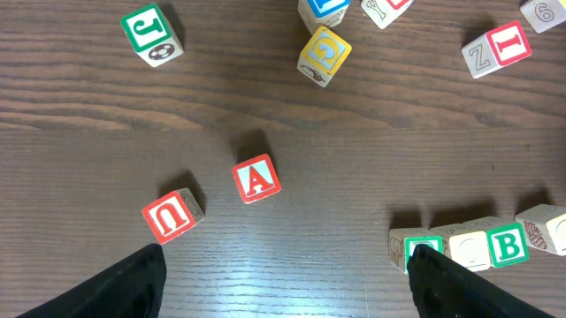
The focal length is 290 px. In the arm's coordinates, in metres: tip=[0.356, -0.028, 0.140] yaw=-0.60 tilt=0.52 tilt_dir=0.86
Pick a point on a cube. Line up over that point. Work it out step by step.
Cube: pixel (500, 48)
Going straight down, the gripper lands at: (272, 209)
Offset right in the image ≈ 0.176 m
Offset up in the image ≈ 0.132 m
Image right, in the arm's axes = (cos(yaw), sin(yaw)) = (cos(-0.60), sin(-0.60)) = (0.825, -0.565)
Image up, in the arm's axes = (-sin(yaw), cos(yaw)) = (0.565, 0.825)
Move = offset right · image right + offset up · image up = 0.176 · (0.825, -0.565) + 0.132 · (0.565, 0.825) = (0.220, 0.009) m
New position = tip + move = (0.356, -0.028) + (0.220, 0.009) = (0.576, -0.019) m
Length of the move = √(0.220² + 0.009²) = 0.220 m
Lined up before moving (within 0.02 m)? 0.220 ≥ 0.02, so no
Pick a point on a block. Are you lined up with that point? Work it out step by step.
Block: pixel (157, 48)
Going straight down, the gripper lands at: (272, 209)
Offset right in the image ≈ -0.092 m
Offset up in the image ≈ 0.125 m
Image right, in the arm's axes = (cos(yaw), sin(yaw)) = (cos(-0.60), sin(-0.60)) = (0.825, -0.565)
Image up, in the arm's axes = (-sin(yaw), cos(yaw)) = (0.565, 0.825)
Move = offset right · image right + offset up · image up = -0.092 · (0.825, -0.565) + 0.125 · (0.565, 0.825) = (-0.005, 0.155) m
New position = tip + move = (0.356, -0.028) + (-0.005, 0.155) = (0.351, 0.127) m
Length of the move = √((-0.005)² + 0.155²) = 0.155 m
Lined up (within 0.02 m)? 0.155 ≥ 0.02, so no
